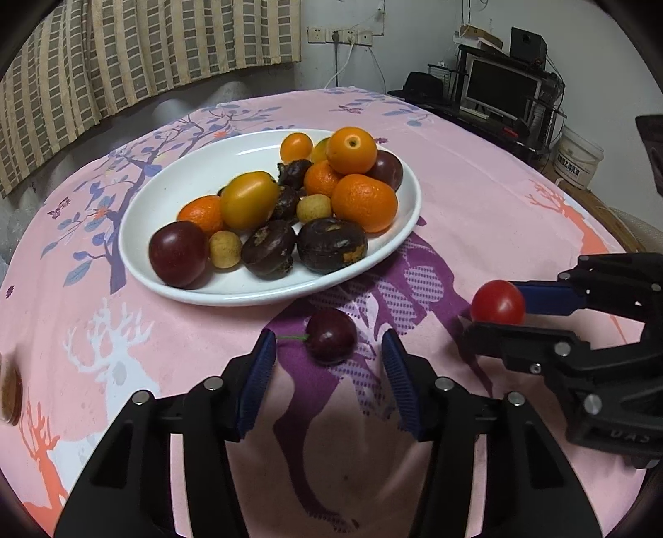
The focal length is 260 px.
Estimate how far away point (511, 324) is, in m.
0.09
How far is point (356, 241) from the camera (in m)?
0.14
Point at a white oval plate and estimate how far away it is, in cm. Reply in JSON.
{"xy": [199, 174], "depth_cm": 24.2}
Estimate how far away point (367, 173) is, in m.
0.19
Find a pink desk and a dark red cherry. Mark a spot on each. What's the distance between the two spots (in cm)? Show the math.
Pink desk: at (477, 207), depth ≈ 22.0 cm
Dark red cherry: at (332, 335), depth ≈ 11.5 cm
Offset in the image plane ≈ 17.6 cm
Depth offset = 22.0 - 11.5 = 10.5 cm
Straight-line distance = sqrt(offset in the image plane^2 + depth offset^2) = sqrt(17.6^2 + 10.5^2) = 20.5 cm
